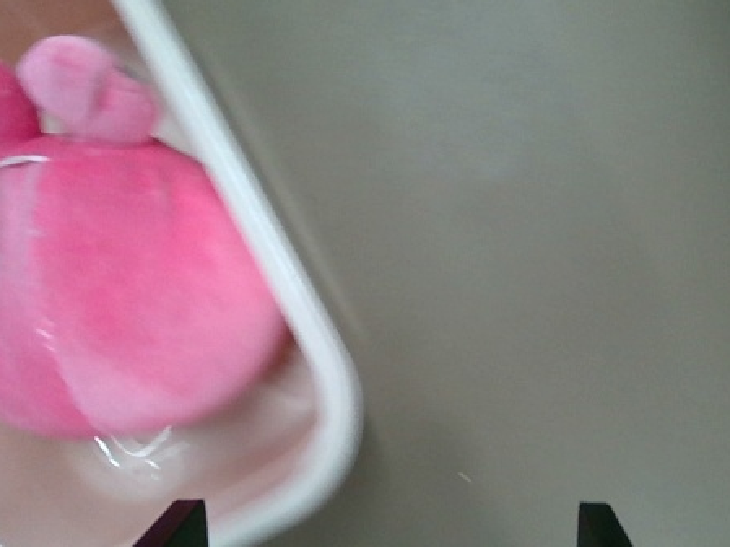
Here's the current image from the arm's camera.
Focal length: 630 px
### In which direction and by how much should the end effector translate sideways to align with the box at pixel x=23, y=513 in inches? Just the number. Positive means right.
-9.8

### If I wanted my jaws lined up with the toy, how far would I slide sideways in inches? Just the number. Count right as positive.
-5.7

### By how much should the gripper move forward to bring its tips level with the box in inches? Just the number.
8.6

### What is the remaining forward travel for the fingers to reach the toy in inches? Just the number.
5.3

